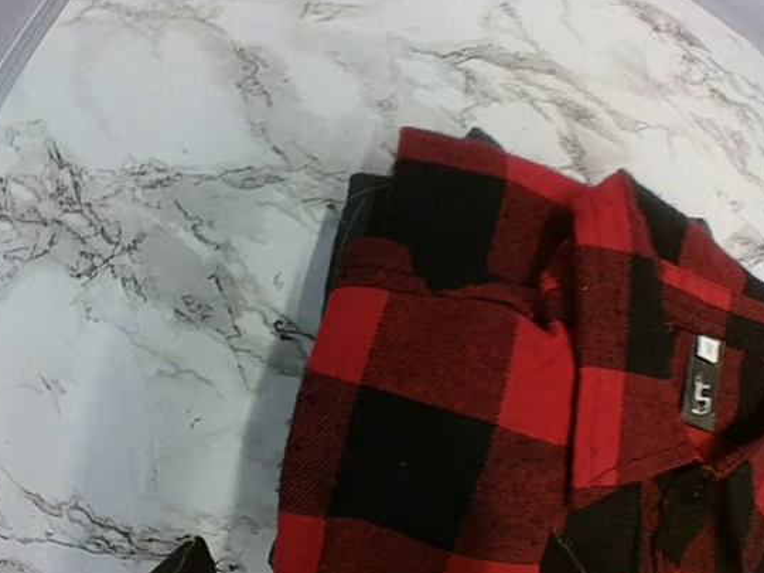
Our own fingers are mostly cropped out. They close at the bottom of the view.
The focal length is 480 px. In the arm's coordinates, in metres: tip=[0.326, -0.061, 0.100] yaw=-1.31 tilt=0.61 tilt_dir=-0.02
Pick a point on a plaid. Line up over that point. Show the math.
Plaid: pixel (487, 411)
Spot straight below the gripper: (359, 537)
Offset right in the picture ≈ 0.034 m
Offset up in the picture ≈ 0.032 m
Picture right, in the arm's axes = (cos(yaw), sin(yaw)) = (cos(-1.31), sin(-1.31)) = (0.258, -0.966)
Picture up, in the arm's axes = (-sin(yaw), cos(yaw)) = (0.966, 0.258)
Move = offset right * picture right + offset up * picture up = 0.034 * (0.258, -0.966) + 0.032 * (0.966, 0.258) = (0.040, -0.025) m
Goal = tip + move = (0.326, -0.061) + (0.040, -0.025) = (0.366, -0.086) m
Length of the move = sqrt(0.040^2 + (-0.025)^2) = 0.047 m
Lined up before moving (within 0.02 m)? 0.047 >= 0.02, so no
